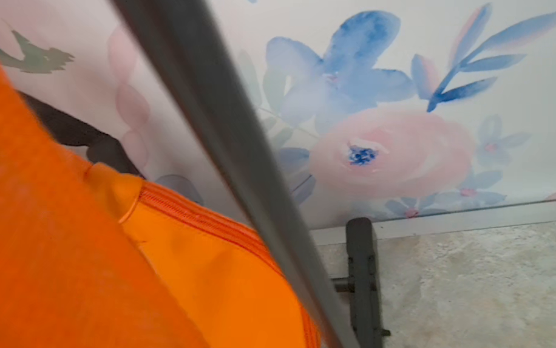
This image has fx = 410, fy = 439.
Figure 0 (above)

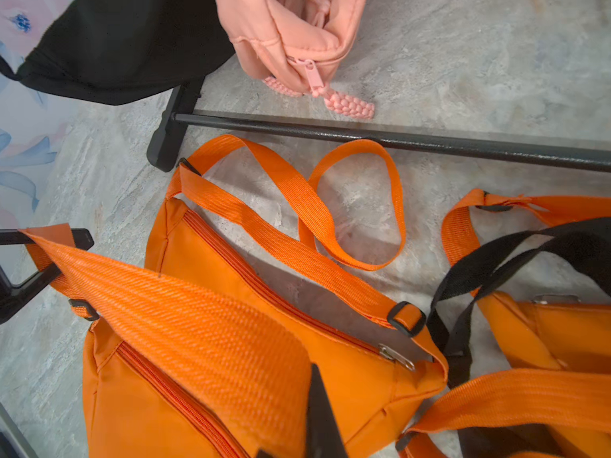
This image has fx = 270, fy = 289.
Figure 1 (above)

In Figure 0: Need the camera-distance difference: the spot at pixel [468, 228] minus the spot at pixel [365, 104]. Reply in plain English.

Roughly 68 mm farther from the camera.

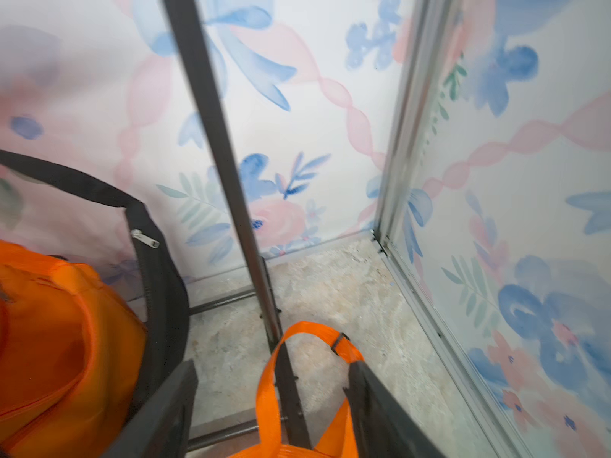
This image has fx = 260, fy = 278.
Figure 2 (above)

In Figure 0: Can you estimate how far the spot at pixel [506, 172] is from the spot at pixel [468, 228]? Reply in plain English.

Roughly 60 mm.

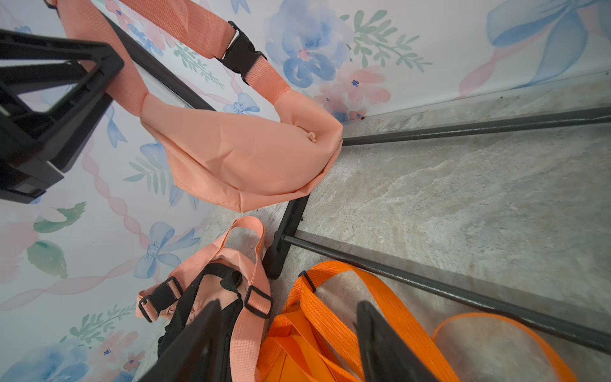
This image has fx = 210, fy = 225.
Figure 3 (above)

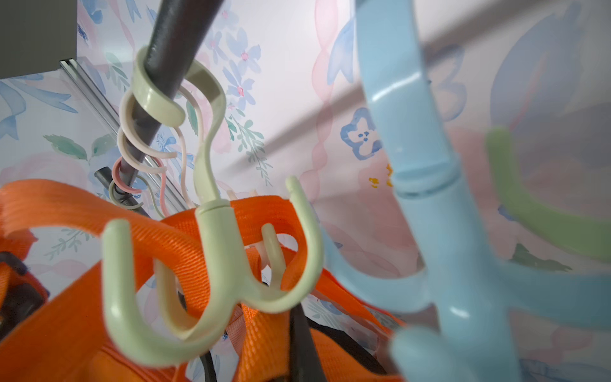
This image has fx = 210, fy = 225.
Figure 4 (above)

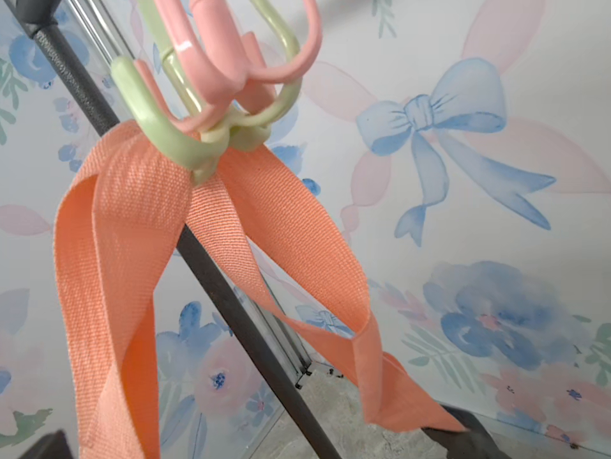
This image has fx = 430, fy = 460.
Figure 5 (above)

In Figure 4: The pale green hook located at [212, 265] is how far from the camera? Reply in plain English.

75 mm from the camera.

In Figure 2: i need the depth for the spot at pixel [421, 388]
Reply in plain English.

Roughly 382 mm.

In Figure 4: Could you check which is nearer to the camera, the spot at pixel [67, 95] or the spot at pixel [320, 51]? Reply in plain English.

Going with the spot at pixel [320, 51].

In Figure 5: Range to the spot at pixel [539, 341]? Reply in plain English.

That's 465 mm.

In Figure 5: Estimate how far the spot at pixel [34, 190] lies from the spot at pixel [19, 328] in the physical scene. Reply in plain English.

Just about 167 mm.

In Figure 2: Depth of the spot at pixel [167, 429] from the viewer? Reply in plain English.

Looks like 67 mm.

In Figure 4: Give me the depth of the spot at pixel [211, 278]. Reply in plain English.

The depth is 74 mm.

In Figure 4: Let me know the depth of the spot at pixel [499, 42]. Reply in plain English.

The spot at pixel [499, 42] sits about 169 mm away.

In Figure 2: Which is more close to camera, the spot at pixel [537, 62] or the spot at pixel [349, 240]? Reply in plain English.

The spot at pixel [537, 62], by the look of it.

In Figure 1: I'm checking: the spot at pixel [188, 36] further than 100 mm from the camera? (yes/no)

yes

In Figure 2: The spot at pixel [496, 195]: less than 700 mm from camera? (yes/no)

yes

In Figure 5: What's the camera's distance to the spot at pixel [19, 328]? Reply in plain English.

About 522 mm.

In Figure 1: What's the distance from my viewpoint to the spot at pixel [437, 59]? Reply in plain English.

252 mm.

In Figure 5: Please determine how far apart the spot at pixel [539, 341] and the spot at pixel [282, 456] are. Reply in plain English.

I get 393 mm.

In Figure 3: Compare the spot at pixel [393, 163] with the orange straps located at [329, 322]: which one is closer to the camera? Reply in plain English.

The orange straps located at [329, 322], by the look of it.

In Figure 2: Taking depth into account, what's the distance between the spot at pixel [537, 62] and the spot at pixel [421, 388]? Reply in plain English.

~369 mm

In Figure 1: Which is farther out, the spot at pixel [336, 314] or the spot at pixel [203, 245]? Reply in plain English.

I think the spot at pixel [203, 245].

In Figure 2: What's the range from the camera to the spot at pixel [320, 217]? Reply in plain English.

508 mm or so.

